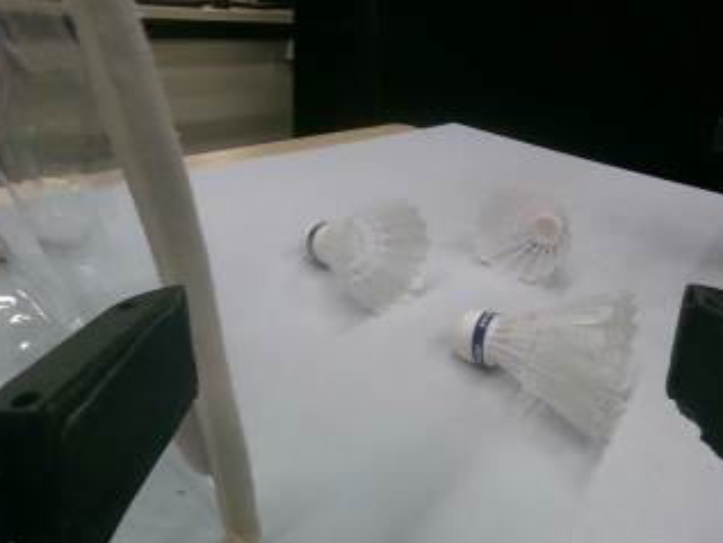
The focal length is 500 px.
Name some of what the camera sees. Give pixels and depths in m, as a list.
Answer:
- shuttlecocks (553,350): 0.194 m

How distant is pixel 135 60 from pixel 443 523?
16.0cm

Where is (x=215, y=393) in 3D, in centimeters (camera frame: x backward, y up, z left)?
(-13.0, -3.2, 3.8)

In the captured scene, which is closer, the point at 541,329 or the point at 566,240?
the point at 541,329

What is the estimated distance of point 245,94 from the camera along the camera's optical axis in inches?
58.16

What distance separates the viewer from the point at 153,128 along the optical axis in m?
0.09

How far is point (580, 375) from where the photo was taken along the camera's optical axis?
0.597 ft

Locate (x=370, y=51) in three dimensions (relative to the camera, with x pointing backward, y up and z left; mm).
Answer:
(-1236, 554, -24)

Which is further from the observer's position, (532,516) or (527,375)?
(527,375)

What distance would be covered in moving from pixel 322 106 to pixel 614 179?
3.508 feet

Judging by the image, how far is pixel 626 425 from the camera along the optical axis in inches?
8.30

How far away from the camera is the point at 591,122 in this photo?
0.82 meters

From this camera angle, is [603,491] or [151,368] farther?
[603,491]

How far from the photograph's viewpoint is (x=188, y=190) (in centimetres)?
10.1

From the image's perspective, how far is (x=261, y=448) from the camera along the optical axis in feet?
0.62

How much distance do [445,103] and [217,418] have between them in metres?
1.05

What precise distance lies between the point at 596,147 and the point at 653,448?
2.422ft

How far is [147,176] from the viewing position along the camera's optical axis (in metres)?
0.10
